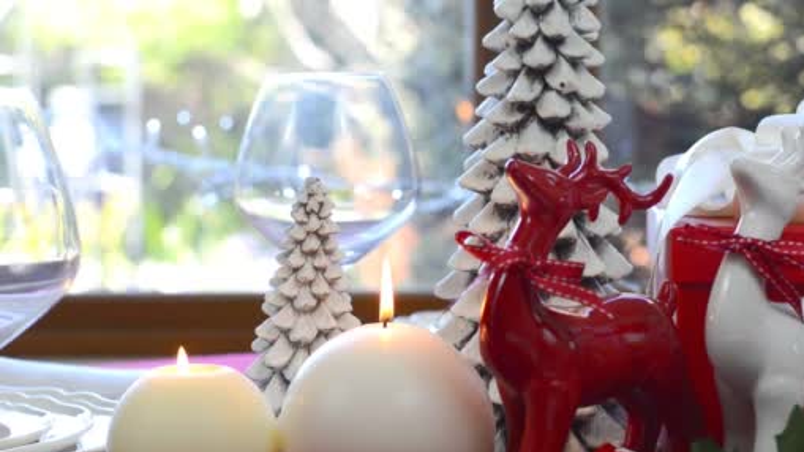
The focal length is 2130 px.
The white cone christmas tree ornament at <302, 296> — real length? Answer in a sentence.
Measured end to end, the white cone christmas tree ornament at <302, 296> is approximately 0.13m.
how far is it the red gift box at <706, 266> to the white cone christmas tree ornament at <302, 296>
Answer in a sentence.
The vector from the red gift box at <706, 266> to the white cone christmas tree ornament at <302, 296> has a length of 0.22m.
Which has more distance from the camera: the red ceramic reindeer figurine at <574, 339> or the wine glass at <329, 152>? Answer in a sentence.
Of the two, the wine glass at <329, 152> and the red ceramic reindeer figurine at <574, 339>, the farther is the wine glass.
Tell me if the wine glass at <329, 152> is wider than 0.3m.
No.
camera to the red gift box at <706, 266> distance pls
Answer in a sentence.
Looking through the camera, the red gift box at <706, 266> is about 1.10m away.
